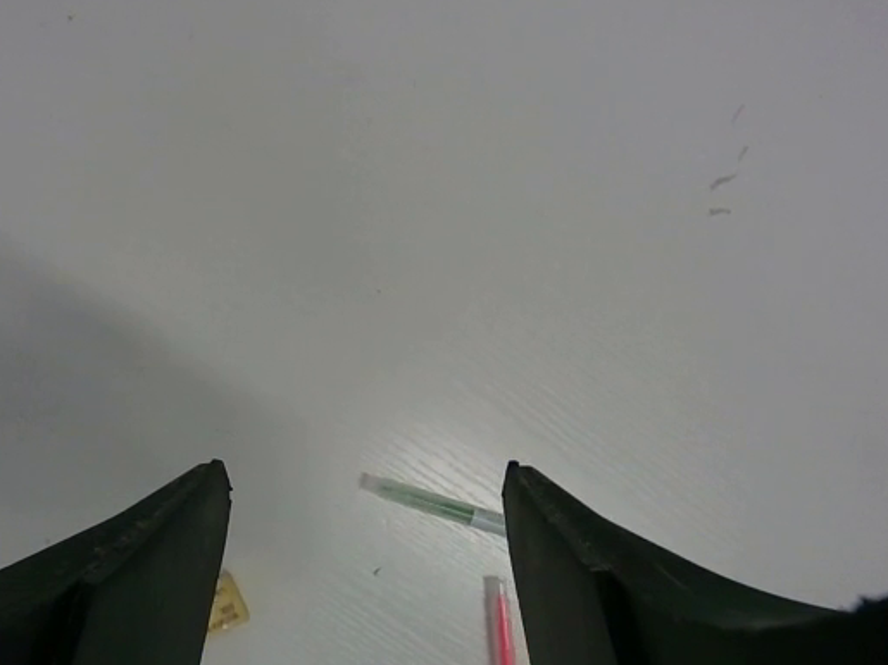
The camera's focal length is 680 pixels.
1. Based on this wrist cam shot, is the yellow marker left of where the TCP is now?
yep
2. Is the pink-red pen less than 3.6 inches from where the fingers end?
nope
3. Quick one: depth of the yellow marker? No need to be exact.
approx. 12 inches
